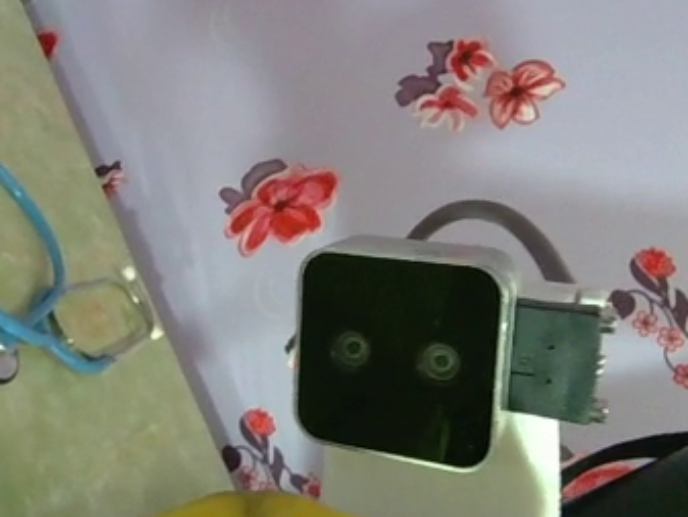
**Question:** Can you tell me which is farther away, point (503, 307) or point (3, 45)?
**Answer:** point (3, 45)

**Question:** What distance separates point (360, 372) from the camera (cm)?
**Answer:** 16.9 cm

**Question:** Which sits in front relative to the camera, point (629, 5) or point (362, 434)?
**Answer:** point (362, 434)

**Question:** What's the z-distance of point (368, 139) from the camera (cm)?
**Answer:** 77.1 cm

